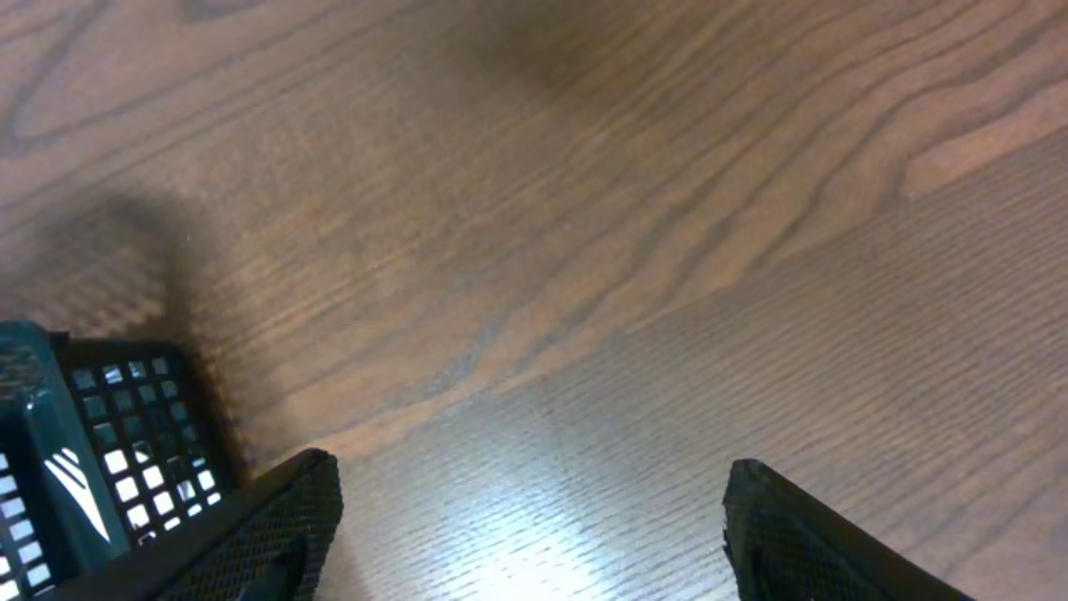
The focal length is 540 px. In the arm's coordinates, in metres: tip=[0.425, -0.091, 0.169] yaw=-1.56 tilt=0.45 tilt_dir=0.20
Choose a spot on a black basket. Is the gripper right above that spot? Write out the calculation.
Black basket: pixel (117, 468)
Where the gripper would land: (562, 371)
Offset right in the image: about -0.177 m
Offset up in the image: about -0.034 m
Image right, in the arm's axes = (cos(yaw), sin(yaw)) = (cos(-1.56), sin(-1.56)) = (0.011, -1.000)
Image up, in the arm's axes = (-sin(yaw), cos(yaw)) = (1.000, 0.011)
Move = offset right * image right + offset up * image up = -0.177 * (0.011, -1.000) + (-0.034) * (1.000, 0.011) = (-0.036, 0.177) m
Target = tip + move = (0.425, -0.091) + (-0.036, 0.177) = (0.389, 0.086) m
Distance to move = sqrt((-0.036)^2 + 0.177^2) = 0.181 m
Lined up (within 0.02 m)? 0.181 >= 0.02, so no
